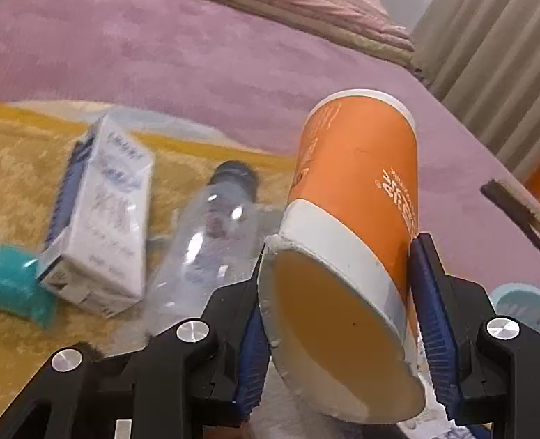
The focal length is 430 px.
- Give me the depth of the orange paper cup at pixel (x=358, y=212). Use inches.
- Around 4 in
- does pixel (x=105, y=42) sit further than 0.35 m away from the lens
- Yes
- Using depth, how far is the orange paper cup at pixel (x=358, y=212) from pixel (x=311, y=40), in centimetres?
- Around 161 cm
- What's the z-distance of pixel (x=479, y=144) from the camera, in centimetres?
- Around 149 cm
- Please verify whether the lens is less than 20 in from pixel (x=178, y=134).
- Yes
